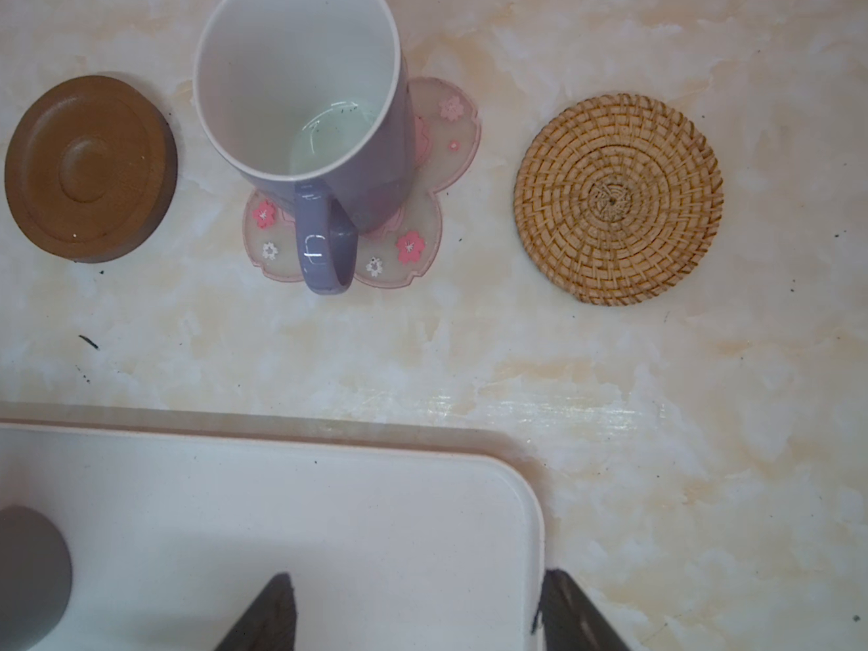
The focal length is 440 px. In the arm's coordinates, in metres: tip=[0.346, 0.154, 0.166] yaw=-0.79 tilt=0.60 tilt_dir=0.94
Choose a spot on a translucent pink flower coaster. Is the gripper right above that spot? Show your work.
Translucent pink flower coaster: at (400, 247)
Spot straight below the gripper: (444, 487)
Gap right in the image ≈ -0.027 m
Gap up in the image ≈ 0.126 m
Image right, in the arm's axes = (cos(yaw), sin(yaw)) = (cos(-0.79), sin(-0.79)) = (0.704, -0.710)
Image up, in the arm's axes = (-sin(yaw), cos(yaw)) = (0.710, 0.704)
Move = gap right · image right + gap up · image up = -0.027 · (0.704, -0.710) + 0.126 · (0.710, 0.704) = (0.070, 0.108) m
New position = tip + move = (0.346, 0.154) + (0.070, 0.108) = (0.416, 0.262) m
Length of the move = √(0.070² + 0.108²) = 0.129 m
Lined up (within 0.02 m)? 0.129 ≥ 0.02, so no
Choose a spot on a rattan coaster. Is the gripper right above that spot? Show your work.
Rattan coaster: at (618, 178)
Spot straight below the gripper: (444, 487)
Gap right in the image ≈ 0.095 m
Gap up in the image ≈ 0.159 m
Image right, in the arm's axes = (cos(yaw), sin(yaw)) = (cos(-0.79), sin(-0.79)) = (0.704, -0.710)
Image up, in the arm's axes = (-sin(yaw), cos(yaw)) = (0.710, 0.704)
Move = gap right · image right + gap up · image up = 0.095 · (0.704, -0.710) + 0.159 · (0.710, 0.704) = (0.180, 0.044) m
New position = tip + move = (0.346, 0.154) + (0.180, 0.044) = (0.526, 0.198) m
Length of the move = √(0.180² + 0.044²) = 0.185 m
Lined up (within 0.02 m)? 0.185 ≥ 0.02, so no
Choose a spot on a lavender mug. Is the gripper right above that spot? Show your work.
Lavender mug: at (299, 77)
Spot straight below the gripper: (444, 487)
Gap right in the image ≈ -0.075 m
Gap up in the image ≈ 0.200 m
Image right, in the arm's axes = (cos(yaw), sin(yaw)) = (cos(-0.79), sin(-0.79)) = (0.704, -0.710)
Image up, in the arm's axes = (-sin(yaw), cos(yaw)) = (0.710, 0.704)
Move = gap right · image right + gap up · image up = -0.075 · (0.704, -0.710) + 0.200 · (0.710, 0.704) = (0.089, 0.194) m
New position = tip + move = (0.346, 0.154) + (0.089, 0.194) = (0.435, 0.348) m
Length of the move = √(0.089² + 0.194²) = 0.213 m
Lined up (within 0.02 m)? 0.213 ≥ 0.02, so no
